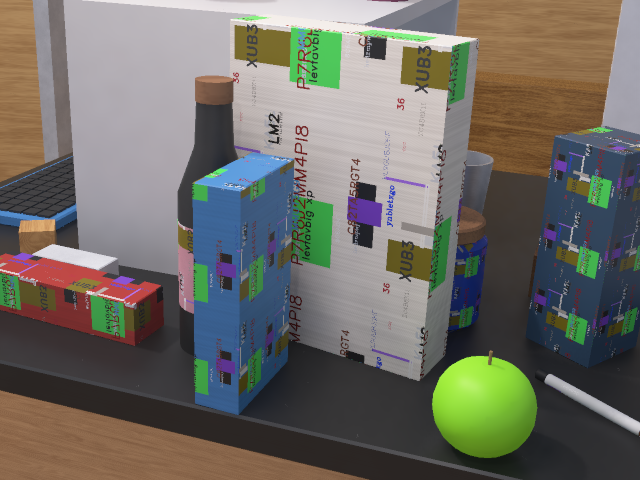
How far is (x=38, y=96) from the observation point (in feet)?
11.60

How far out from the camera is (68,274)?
77.5cm

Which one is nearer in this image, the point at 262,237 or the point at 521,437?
the point at 521,437

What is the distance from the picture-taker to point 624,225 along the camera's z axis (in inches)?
27.50

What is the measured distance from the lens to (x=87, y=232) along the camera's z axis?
89.9 centimetres

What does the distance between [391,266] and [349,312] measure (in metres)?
0.06

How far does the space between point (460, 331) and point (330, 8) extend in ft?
1.11

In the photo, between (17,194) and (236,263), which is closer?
(236,263)

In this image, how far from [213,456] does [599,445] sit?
4.873 ft

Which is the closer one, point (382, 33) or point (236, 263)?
point (236, 263)

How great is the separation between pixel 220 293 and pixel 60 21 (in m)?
2.79

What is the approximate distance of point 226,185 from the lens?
0.59 meters

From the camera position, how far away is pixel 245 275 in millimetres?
612

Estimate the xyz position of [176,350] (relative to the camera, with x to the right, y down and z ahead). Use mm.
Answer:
(-123, 95, 735)

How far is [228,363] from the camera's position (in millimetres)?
632

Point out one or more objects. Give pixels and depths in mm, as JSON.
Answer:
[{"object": "box", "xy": [80, 298], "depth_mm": 745}]

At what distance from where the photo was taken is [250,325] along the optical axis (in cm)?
63.6

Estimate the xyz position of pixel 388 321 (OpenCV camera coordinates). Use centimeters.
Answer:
(5.6, 6.7, 70.1)
